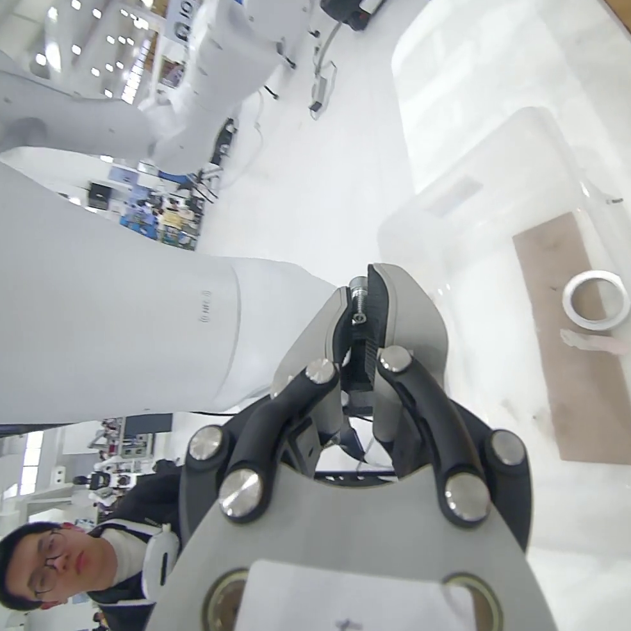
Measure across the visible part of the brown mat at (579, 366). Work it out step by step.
True size ≈ 21.5 cm
Endpoints: (545, 222), (603, 463)
Size in pixels = √((603 - 545)² + (463 - 222)²) = 248 px
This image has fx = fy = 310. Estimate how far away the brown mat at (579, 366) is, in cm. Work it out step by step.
Depth = focal length · true size / size in pixels = 310 · 21.5 / 248 = 26.9 cm
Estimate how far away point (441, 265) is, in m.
0.39
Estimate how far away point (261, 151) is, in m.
3.18
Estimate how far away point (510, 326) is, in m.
0.31
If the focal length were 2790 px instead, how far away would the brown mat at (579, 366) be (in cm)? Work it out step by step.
Depth = focal length · true size / size in pixels = 2790 · 21.5 / 248 = 241.9 cm
